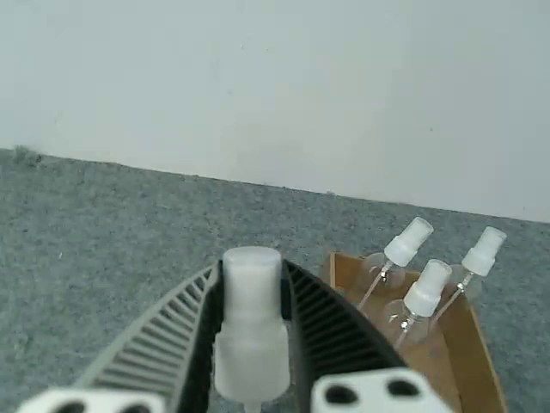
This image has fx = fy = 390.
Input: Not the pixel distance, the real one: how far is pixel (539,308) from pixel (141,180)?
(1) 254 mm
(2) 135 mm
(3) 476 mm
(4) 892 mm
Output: (3)
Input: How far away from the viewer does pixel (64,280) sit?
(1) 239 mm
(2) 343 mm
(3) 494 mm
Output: (2)
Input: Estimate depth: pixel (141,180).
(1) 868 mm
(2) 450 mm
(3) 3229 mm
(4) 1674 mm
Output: (2)
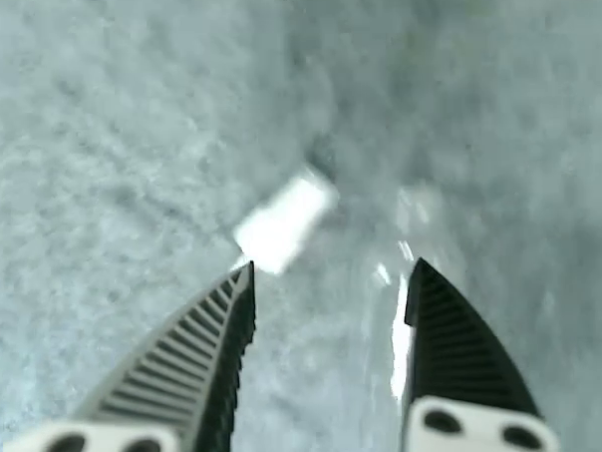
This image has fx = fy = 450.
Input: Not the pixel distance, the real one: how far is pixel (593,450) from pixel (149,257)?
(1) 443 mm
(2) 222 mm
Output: (2)
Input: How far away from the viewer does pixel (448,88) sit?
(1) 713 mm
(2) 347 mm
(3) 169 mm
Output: (3)
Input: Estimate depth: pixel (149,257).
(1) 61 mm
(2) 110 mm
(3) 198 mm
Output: (3)
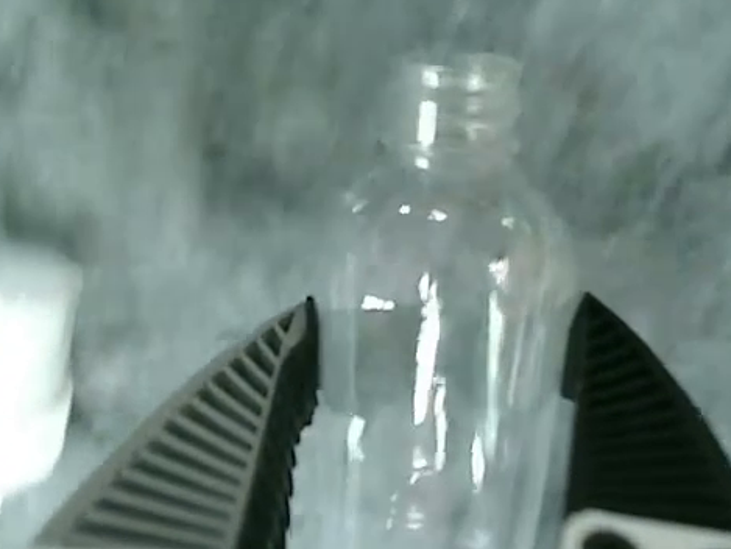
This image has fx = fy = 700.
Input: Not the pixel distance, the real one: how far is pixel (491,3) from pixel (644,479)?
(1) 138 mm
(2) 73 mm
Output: (2)
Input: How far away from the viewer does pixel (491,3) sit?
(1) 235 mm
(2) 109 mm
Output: (2)
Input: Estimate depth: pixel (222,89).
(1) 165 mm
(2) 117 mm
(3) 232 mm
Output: (2)
